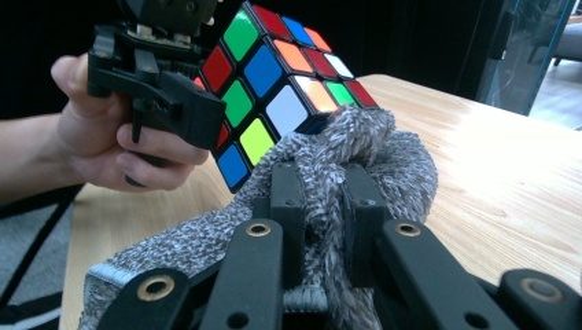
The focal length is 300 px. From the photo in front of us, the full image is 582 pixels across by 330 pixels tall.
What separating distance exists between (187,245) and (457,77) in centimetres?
148.7

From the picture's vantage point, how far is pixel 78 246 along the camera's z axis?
262mm

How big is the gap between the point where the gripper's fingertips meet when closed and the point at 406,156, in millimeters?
51

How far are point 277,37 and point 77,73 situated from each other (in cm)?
12.1

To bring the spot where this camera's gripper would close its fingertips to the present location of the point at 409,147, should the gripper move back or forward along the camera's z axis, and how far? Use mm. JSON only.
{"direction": "forward", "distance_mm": 30}

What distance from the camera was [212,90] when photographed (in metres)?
0.129

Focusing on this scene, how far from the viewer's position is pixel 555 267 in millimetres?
219

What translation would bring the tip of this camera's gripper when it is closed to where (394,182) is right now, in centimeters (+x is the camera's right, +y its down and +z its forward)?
(3.1, 0.0, 0.0)

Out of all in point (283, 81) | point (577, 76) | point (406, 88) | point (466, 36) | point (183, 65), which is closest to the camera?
point (283, 81)

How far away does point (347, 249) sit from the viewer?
0.081 meters

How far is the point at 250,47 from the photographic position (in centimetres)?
11.3

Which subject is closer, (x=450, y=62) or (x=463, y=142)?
(x=463, y=142)

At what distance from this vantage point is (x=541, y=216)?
0.265 meters

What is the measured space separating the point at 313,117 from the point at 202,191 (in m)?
0.248

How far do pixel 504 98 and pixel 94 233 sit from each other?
1.951m

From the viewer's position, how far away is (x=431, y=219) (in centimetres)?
26.8

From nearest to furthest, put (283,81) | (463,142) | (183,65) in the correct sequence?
(283,81)
(183,65)
(463,142)

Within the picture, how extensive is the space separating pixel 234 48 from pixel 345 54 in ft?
4.467

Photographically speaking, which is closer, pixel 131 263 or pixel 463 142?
pixel 131 263

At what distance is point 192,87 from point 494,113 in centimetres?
49.3

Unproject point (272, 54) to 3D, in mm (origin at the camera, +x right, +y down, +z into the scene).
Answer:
(-6, -40, 107)

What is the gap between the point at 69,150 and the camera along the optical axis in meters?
0.228

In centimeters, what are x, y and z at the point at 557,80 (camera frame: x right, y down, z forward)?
(227.4, -71.6, 251.8)

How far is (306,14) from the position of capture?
1174 mm

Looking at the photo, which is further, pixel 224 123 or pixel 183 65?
pixel 183 65

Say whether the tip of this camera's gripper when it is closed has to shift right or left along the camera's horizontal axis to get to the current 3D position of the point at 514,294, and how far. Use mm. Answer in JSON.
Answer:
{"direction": "right", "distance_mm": 32}

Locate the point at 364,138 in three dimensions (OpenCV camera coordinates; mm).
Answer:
(24, -9, 98)
